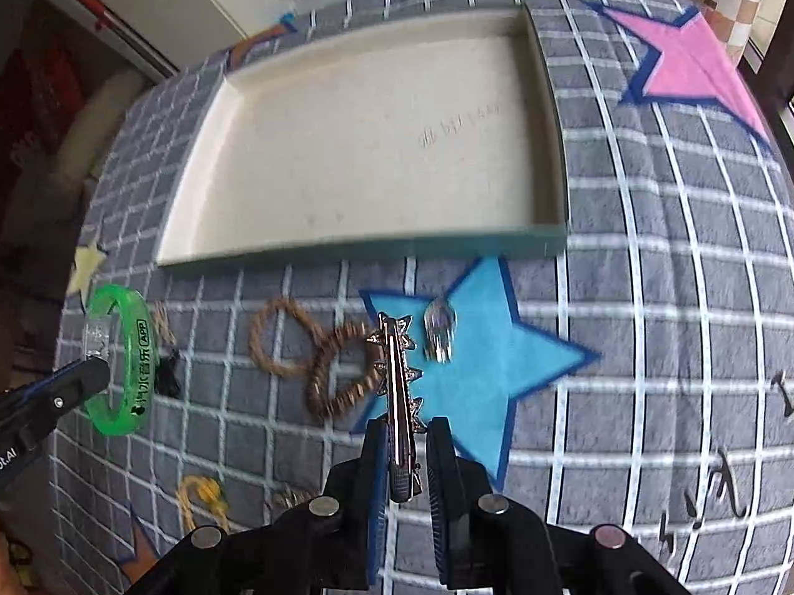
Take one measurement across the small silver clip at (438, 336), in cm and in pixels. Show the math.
Actual size ≈ 3.7 cm
Endpoints: (438, 296), (438, 362)
Size in pixels = 362 - 296 = 66 px
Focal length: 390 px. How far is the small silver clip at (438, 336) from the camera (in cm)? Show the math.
Distance from the camera = focal length · actual size / size in pixels = 390 · 3.7 / 66 = 21.9 cm
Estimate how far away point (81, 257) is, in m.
0.378
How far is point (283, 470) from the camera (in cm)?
22.8
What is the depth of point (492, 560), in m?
0.062
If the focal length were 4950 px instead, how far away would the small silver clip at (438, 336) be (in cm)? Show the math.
Distance from the camera = focal length · actual size / size in pixels = 4950 · 3.7 / 66 = 277.5 cm
